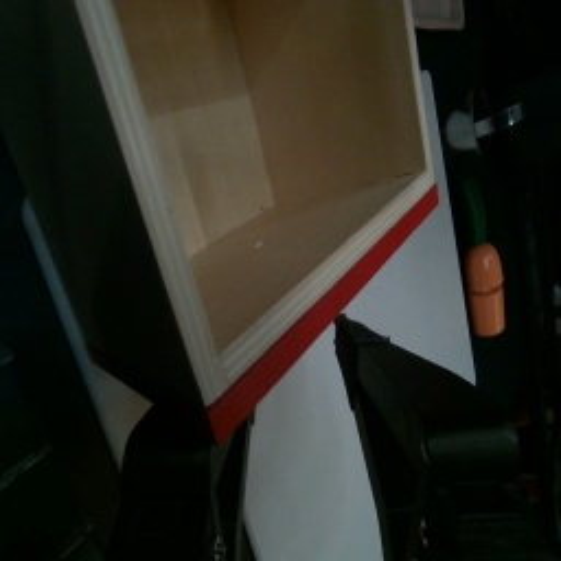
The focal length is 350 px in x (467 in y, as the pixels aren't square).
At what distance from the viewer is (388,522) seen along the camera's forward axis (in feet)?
0.32

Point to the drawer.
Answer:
[264,198]
